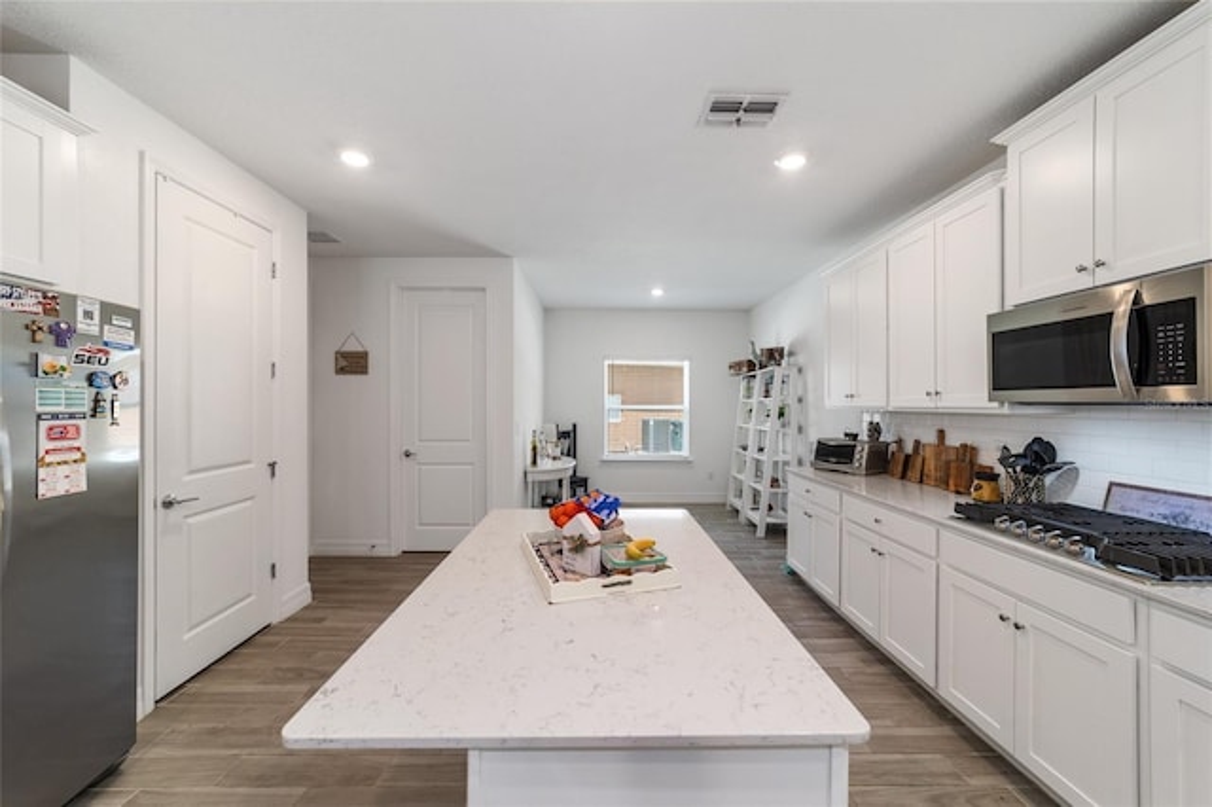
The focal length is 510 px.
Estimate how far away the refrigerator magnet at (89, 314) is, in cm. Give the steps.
Edges: (88, 297), (87, 335)
Real size ~ 12.8 cm
Size in pixels = sqrt((88 - 87)**2 + (335 - 297)**2) = 38 px
Depth = focal length * real size / size in pixels = 510 * 12.8 / 38 = 171.8 cm
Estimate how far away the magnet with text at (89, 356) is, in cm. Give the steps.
Edges: (72, 353), (110, 357)
Real size ~ 13.1 cm
Size in pixels = sqrt((110 - 72)**2 + (357 - 353)**2) = 38 px
Depth = focal length * real size / size in pixels = 510 * 13.1 / 38 = 175.8 cm
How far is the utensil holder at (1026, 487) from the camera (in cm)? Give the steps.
Edges: (1003, 487), (1044, 487)
Real size ~ 17.9 cm
Size in pixels = 1044 - 1003 = 41 px
Depth = focal length * real size / size in pixels = 510 * 17.9 / 41 = 222.7 cm
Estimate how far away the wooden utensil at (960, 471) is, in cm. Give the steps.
Edges: (963, 442), (958, 494)
Real size ~ 28.2 cm
Size in pixels = sqrt((963 - 958)**2 + (494 - 442)**2) = 52 px
Depth = focal length * real size / size in pixels = 510 * 28.2 / 52 = 276.6 cm
